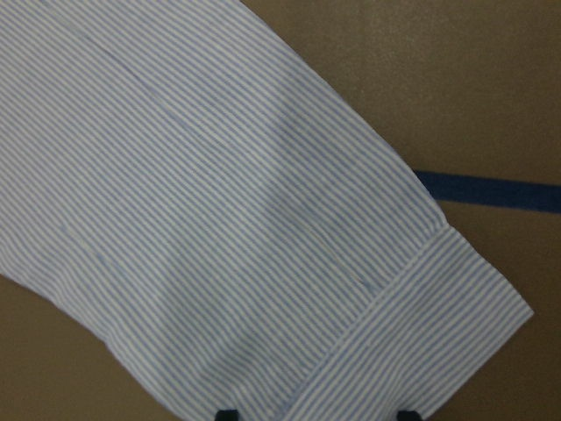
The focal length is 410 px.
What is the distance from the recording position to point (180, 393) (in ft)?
0.505

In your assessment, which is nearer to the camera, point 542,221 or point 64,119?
point 542,221

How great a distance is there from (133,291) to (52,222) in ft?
0.159

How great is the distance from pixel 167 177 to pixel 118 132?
0.098 feet

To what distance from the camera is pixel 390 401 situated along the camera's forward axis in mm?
147

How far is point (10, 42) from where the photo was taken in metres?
0.183

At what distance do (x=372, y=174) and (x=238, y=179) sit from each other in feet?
0.171

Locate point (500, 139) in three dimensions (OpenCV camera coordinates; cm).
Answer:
(8.1, -2.6, 15.0)

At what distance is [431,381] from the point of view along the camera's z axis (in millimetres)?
146

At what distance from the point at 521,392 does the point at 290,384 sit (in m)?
0.082

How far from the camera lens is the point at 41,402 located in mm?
170

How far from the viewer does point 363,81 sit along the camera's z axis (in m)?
0.159

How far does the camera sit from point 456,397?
0.147 meters

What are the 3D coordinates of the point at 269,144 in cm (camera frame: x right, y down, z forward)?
(-0.5, -2.5, 15.8)

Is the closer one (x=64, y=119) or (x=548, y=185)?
(x=548, y=185)

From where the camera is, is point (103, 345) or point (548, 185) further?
point (103, 345)

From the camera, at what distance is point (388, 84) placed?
0.518 feet

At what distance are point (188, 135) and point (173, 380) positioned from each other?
0.097 meters

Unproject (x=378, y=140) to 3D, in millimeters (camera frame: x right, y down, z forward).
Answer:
(36, -26, 153)

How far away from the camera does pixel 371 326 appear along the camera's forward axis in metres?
0.149

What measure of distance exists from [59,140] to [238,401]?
0.132 m
